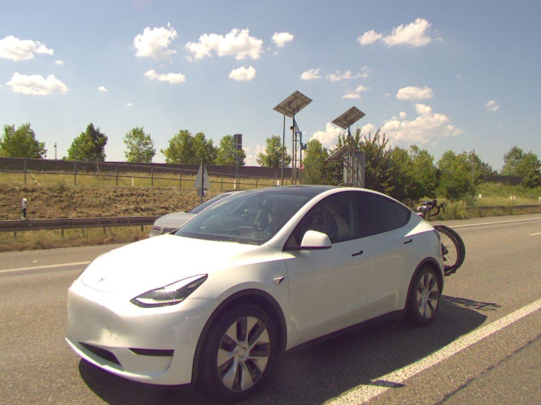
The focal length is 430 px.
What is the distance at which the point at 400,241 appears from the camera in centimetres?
493

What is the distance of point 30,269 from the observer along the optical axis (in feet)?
26.9

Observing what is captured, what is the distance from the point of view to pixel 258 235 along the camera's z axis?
157 inches

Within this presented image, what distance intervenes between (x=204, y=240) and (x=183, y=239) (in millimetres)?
303

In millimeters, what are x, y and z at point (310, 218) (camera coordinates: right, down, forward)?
(358, 138, 3996)

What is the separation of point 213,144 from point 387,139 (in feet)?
154

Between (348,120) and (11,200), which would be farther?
(348,120)

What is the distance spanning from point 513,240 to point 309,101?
41.2 feet

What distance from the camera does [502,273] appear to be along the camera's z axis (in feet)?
28.7

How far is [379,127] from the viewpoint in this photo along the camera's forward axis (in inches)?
1248

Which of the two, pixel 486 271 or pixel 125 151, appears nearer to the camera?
pixel 486 271

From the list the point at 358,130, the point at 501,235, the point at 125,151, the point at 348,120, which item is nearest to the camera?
the point at 501,235

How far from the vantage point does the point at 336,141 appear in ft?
107

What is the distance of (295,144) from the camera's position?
908 inches

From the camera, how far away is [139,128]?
7526cm

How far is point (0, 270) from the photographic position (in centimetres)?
799

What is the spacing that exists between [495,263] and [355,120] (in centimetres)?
1831

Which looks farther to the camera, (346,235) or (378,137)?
(378,137)

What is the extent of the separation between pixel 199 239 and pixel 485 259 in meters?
8.39

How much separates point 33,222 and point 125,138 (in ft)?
219

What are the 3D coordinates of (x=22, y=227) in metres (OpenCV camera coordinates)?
(-6.89, 0.67, 11.56)

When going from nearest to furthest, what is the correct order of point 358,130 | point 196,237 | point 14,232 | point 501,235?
point 196,237, point 14,232, point 501,235, point 358,130

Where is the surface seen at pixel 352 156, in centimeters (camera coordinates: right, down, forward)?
(483, -266, 2621)
